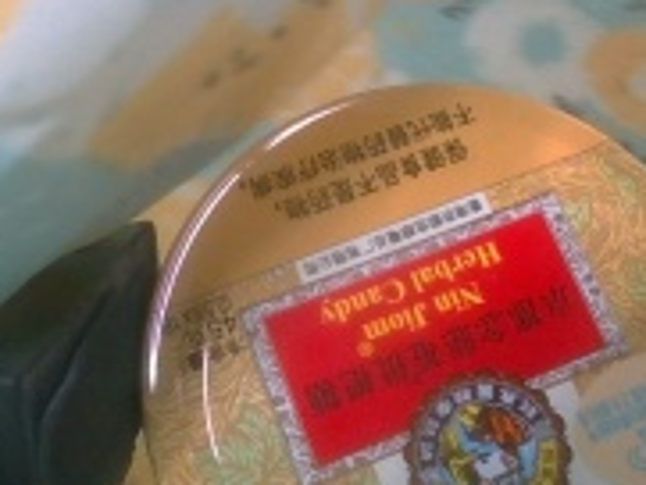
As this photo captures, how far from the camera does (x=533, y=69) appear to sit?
221 mm

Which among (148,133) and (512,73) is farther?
(512,73)

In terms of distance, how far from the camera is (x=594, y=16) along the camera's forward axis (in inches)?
9.07

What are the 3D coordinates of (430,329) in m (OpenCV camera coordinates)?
(0.011, 0.009, 0.079)

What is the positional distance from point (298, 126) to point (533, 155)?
0.085 feet

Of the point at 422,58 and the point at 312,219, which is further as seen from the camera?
the point at 422,58

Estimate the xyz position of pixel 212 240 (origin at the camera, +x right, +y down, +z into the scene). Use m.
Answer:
(-0.011, 0.000, 0.082)

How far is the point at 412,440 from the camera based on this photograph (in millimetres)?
76

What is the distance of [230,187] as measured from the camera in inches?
3.28

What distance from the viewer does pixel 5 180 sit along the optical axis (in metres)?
0.076

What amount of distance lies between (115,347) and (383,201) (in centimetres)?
3.1

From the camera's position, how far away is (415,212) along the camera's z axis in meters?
0.082

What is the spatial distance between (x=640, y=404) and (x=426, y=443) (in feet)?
0.072

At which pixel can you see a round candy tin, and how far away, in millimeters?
(444, 383), 77 millimeters

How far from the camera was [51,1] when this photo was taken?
72 mm

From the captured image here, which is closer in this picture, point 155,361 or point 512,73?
point 155,361

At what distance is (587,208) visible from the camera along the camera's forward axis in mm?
82
